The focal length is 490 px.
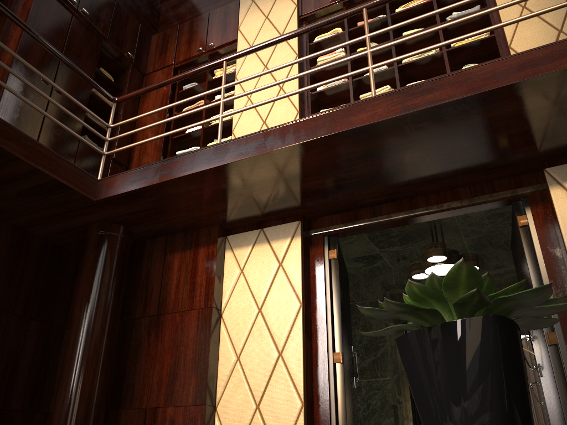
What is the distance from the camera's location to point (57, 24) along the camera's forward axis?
408 centimetres

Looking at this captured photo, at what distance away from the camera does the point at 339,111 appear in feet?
8.59

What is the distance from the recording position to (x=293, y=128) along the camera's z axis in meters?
2.72

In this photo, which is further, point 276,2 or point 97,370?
point 276,2

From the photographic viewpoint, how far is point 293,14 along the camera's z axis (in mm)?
4278

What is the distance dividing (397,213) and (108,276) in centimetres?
199

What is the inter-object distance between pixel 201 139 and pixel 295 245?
156 centimetres

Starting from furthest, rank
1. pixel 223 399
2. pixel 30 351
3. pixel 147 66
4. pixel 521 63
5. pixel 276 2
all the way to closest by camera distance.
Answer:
pixel 147 66 > pixel 276 2 > pixel 30 351 > pixel 223 399 > pixel 521 63

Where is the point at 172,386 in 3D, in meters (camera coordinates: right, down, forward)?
(-0.71, 1.11, 3.13)

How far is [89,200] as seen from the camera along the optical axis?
3.22m

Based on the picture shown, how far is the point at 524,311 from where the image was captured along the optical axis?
0.57m

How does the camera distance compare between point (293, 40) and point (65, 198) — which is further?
point (293, 40)

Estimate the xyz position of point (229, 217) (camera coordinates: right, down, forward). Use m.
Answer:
(-0.38, 0.03, 3.43)

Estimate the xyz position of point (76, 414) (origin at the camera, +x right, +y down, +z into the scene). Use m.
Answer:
(-1.24, 1.21, 2.95)

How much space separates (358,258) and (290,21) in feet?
7.06

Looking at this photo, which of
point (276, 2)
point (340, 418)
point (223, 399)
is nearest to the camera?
point (340, 418)

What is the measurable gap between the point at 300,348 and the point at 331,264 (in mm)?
616

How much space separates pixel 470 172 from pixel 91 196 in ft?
7.83

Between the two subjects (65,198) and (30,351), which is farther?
(30,351)

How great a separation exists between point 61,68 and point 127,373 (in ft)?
8.17

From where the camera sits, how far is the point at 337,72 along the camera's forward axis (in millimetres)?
4139

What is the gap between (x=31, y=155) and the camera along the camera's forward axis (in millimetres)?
2852

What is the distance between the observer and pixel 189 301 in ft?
11.0
